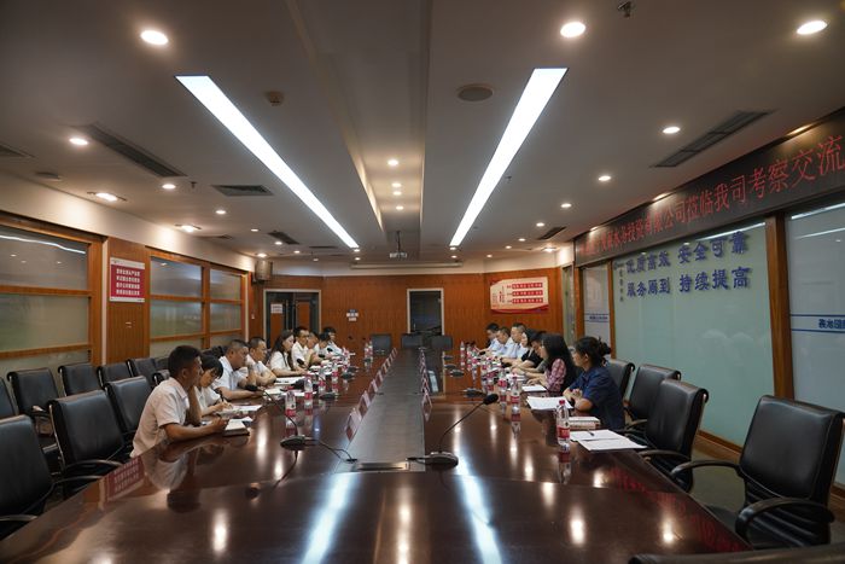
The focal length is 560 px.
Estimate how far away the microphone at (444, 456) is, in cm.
259.8
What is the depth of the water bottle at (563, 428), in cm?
291.3
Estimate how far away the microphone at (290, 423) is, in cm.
302.9
